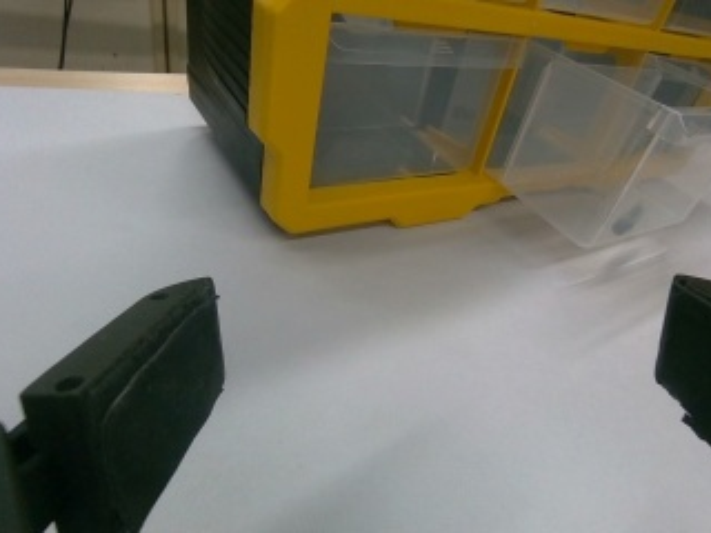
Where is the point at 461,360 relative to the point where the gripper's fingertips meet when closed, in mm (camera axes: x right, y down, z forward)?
(27, 33, 92)

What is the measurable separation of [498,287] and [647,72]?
0.176 meters

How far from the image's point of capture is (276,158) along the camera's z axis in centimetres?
21.5

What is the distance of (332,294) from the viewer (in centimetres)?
22.3

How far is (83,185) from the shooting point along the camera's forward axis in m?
0.257

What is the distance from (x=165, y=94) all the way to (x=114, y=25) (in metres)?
1.126

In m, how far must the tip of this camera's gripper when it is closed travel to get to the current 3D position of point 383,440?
0.077

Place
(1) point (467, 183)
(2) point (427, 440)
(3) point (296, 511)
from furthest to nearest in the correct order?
(1) point (467, 183) → (2) point (427, 440) → (3) point (296, 511)

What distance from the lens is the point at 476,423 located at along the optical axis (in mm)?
180

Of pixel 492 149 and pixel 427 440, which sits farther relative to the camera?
pixel 492 149

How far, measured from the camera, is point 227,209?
0.262 m

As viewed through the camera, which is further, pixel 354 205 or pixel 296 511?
pixel 354 205

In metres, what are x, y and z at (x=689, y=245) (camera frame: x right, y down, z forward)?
(0.243, -0.015, 0.332)

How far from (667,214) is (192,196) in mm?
275

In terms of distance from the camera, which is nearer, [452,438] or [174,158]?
[452,438]

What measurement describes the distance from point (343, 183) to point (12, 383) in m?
0.162

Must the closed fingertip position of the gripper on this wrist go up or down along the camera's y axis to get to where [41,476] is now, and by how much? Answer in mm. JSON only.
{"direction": "down", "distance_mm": 18}

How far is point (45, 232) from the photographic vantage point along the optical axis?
22.3 centimetres

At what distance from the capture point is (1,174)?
0.829 ft

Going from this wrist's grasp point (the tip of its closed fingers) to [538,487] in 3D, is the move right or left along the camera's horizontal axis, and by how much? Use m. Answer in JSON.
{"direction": "right", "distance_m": 0.046}

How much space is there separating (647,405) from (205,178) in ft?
0.836

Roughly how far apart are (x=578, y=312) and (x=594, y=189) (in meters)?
0.064

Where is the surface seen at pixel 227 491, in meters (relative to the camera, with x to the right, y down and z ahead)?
(-0.038, 0.067, 0.146)

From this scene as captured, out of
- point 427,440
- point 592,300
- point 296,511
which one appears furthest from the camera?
point 592,300

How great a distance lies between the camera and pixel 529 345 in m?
0.220

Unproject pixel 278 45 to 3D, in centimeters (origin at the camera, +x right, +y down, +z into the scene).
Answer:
(-2.8, -8.3, 18.3)

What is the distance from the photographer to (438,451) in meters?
0.168
